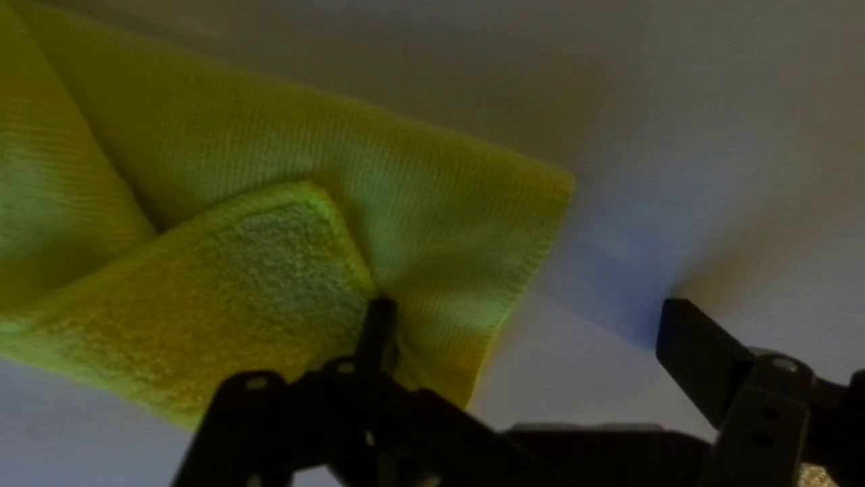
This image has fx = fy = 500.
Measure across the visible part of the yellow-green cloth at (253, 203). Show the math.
True span ≈ 10.9 cm
Edge pixels: (185, 426), (290, 83)
Span in the image = √((290 − 185)² + (426 − 83)²) = 359 px
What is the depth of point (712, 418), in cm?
13.1
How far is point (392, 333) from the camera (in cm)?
14.3
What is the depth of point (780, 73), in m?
0.137
